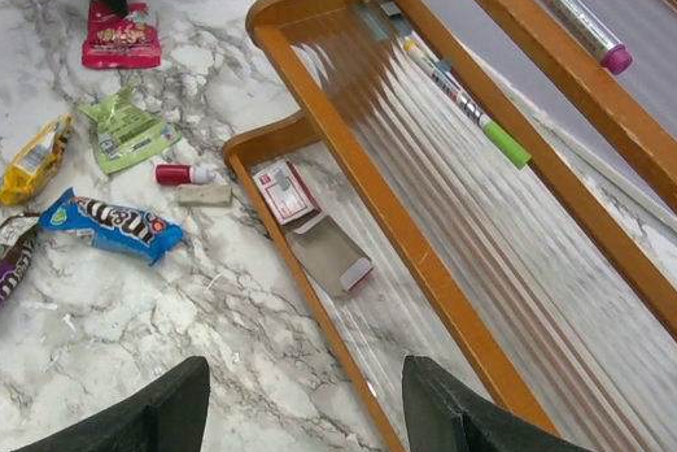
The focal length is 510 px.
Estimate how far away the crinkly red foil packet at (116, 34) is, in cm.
59.0
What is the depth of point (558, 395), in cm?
45.4
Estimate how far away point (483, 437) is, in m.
0.086
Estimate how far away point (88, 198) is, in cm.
48.0
